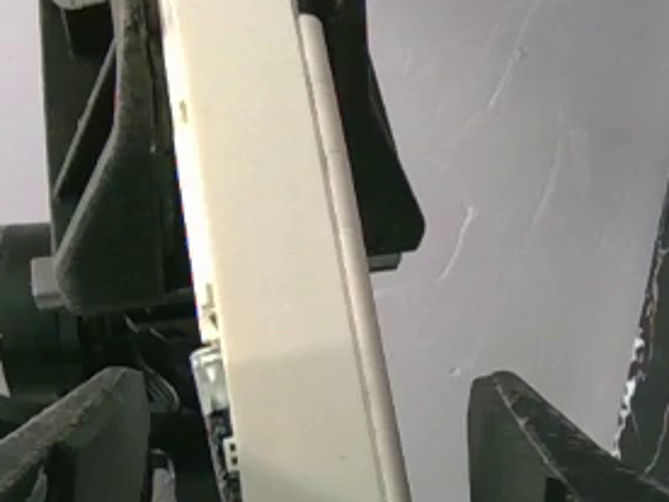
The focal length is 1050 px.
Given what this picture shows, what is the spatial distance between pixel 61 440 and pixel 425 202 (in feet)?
2.176

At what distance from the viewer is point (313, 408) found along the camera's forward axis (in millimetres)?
134

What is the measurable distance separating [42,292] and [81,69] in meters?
0.058

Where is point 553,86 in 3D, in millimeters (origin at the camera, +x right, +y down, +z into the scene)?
(163, -122, 778)

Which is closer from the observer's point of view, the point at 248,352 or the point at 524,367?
the point at 248,352

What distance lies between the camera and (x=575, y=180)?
78.5 cm

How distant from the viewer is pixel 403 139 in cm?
76.0

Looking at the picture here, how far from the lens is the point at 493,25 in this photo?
76.7 centimetres

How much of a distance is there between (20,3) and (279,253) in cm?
61.7

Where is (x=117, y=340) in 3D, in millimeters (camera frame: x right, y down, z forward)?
(-64, 27, 314)

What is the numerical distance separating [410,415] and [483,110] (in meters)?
0.230

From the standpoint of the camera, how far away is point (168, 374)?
318 millimetres

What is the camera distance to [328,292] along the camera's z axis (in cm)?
13.9

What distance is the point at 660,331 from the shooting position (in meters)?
0.745

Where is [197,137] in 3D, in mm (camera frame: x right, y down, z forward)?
(-19, -16, 145)

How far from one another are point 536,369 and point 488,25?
10.13 inches

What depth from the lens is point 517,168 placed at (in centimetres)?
77.6

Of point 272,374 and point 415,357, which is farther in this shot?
point 415,357

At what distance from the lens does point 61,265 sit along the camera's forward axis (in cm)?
20.4

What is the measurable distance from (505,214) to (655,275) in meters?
0.119
